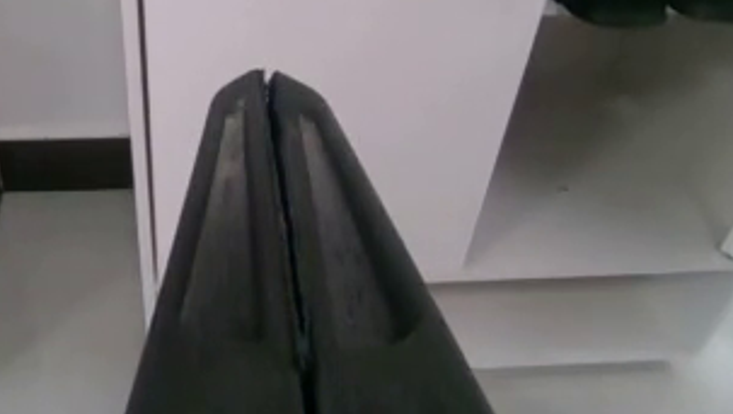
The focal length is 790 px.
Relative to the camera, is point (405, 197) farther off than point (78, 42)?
No.
